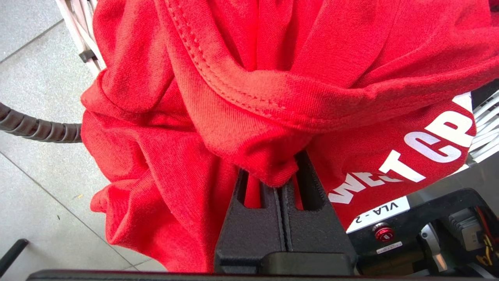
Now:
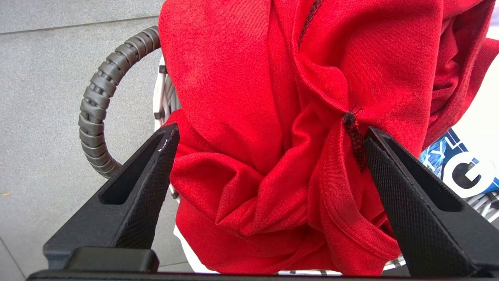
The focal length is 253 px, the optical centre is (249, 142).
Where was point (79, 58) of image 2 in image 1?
[78, 54]
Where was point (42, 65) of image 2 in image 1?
[52, 73]
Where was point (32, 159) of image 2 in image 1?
[84, 161]
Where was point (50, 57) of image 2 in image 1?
[55, 63]
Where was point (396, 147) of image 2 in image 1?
on the gripper
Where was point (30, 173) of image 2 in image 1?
[89, 174]
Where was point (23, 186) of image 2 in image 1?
[89, 186]
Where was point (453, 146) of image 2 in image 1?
out of view
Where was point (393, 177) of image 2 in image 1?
on the gripper
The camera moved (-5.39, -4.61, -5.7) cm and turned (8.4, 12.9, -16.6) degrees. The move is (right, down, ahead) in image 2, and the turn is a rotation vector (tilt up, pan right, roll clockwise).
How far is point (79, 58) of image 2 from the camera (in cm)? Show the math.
Match in image 1: (78, 54)
Lens distortion: small
Without the rotation = (78, 54) rotated by (-8.4, -12.9, 16.6) degrees = (28, 23)
Disparity in x = 28 − 79 = -51 px
Pixels from centre = 28 − 249 = -221 px
Depth = (focal length × move right − pixels from centre × move ahead) / disparity = (253 × (-5.39) − (-221) × (-5.7)) / (-51) = (-1363.67 − 1259.7) / (-51) = -2623.37 / (-51) = 51.4 cm
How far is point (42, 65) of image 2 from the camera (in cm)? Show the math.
Match in image 1: (52, 73)
Lens distortion: small
Without the rotation = (52, 73) rotated by (-8.4, -12.9, 16.6) degrees = (-15, 30)
Disparity in x = -15 − 42 = -57 px
Pixels from centre = -15 − 249 = -264 px
Depth = (focal length × move right − pixels from centre × move ahead) / disparity = (253 × (-5.39) − (-264) × (-5.7)) / (-57) = (-1363.67 − 1504.8) / (-57) = -2868.47 / (-57) = 50.3 cm
